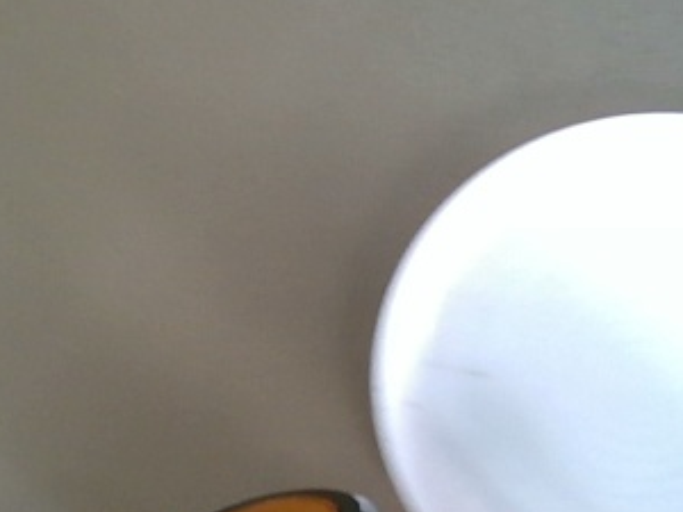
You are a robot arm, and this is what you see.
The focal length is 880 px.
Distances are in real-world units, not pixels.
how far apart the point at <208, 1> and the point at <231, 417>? 15.9 cm
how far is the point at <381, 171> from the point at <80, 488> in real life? 18.9 cm
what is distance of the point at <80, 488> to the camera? 37.7 cm
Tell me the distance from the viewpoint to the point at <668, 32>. 29.5 cm
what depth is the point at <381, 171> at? 32.6 cm
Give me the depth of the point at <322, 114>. 33.1 cm
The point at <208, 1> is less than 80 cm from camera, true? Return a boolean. true
